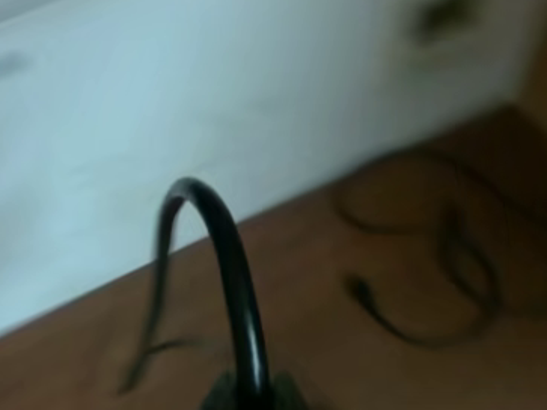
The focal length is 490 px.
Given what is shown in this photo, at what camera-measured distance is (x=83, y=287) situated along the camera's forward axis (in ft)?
2.016

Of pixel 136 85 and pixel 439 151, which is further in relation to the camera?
pixel 439 151

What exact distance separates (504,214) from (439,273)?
125 millimetres

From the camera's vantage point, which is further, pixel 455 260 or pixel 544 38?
pixel 544 38

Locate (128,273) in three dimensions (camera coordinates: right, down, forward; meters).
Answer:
(-0.191, 0.090, 0.636)

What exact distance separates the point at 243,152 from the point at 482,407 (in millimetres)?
374

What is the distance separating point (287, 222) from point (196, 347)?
0.662 ft

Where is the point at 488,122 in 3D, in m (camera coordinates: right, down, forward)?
(0.316, -0.121, 0.730)

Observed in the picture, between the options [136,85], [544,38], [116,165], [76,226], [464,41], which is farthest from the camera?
[544,38]

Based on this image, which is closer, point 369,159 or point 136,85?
point 136,85

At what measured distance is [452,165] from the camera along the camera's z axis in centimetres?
69.2

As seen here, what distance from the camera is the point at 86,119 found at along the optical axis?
0.430 metres

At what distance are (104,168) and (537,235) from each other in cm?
52.1

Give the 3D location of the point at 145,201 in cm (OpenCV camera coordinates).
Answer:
(-14.5, -0.4, 54.7)

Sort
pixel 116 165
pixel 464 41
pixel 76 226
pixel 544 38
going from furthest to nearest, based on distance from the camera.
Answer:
1. pixel 544 38
2. pixel 464 41
3. pixel 76 226
4. pixel 116 165

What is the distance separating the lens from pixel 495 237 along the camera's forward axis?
2.041ft

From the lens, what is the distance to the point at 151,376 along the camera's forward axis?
1.829ft

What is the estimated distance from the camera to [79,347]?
0.584 meters

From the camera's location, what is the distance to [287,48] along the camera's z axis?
474 mm

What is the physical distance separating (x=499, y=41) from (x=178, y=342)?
541mm

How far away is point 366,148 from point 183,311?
12.70 inches

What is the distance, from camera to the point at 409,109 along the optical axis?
0.640 metres

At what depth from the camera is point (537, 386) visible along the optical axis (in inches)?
20.40
